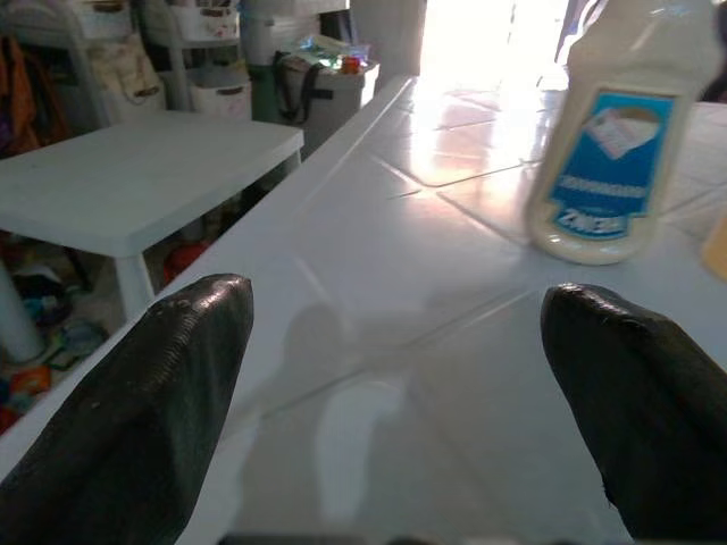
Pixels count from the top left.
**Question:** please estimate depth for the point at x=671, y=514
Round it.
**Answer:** approximately 6cm

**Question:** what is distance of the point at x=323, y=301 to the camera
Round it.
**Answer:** approximately 20cm

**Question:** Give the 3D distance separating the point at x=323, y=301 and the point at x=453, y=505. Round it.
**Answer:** approximately 10cm

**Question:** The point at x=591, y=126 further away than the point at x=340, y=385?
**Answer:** yes

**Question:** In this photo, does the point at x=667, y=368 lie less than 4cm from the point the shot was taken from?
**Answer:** no

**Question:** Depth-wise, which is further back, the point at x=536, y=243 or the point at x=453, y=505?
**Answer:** the point at x=536, y=243

